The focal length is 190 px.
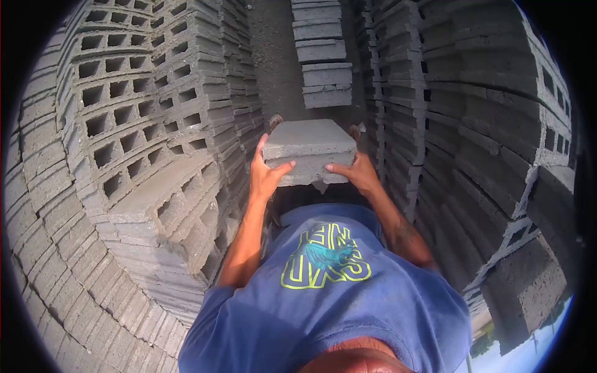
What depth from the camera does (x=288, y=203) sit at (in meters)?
0.62

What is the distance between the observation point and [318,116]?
1.12m

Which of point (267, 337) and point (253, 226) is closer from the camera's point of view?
point (267, 337)

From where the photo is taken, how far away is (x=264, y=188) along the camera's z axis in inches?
15.17

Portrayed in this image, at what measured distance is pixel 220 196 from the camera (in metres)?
0.63

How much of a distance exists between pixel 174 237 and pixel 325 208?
43.1cm

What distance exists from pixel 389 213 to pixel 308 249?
0.20 meters

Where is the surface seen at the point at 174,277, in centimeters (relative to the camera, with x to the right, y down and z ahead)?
(-33.6, 21.8, 41.0)

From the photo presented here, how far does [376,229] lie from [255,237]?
0.34m

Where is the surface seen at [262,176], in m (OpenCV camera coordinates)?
(-0.072, -0.044, 0.388)

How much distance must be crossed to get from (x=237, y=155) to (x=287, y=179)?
457mm

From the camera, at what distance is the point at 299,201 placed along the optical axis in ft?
2.03

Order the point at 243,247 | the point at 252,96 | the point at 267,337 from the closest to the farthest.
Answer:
1. the point at 267,337
2. the point at 243,247
3. the point at 252,96

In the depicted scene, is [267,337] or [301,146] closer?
[267,337]

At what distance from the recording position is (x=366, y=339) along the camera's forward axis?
0.427 feet

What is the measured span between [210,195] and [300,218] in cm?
29.0

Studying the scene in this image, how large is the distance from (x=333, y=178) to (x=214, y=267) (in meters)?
0.43

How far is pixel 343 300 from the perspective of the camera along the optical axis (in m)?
0.18

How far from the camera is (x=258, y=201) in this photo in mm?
391

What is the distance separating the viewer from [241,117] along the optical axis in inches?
32.89

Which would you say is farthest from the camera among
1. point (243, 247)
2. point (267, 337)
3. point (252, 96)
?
point (252, 96)

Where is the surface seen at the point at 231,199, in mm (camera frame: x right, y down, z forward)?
(-249, 7, 694)
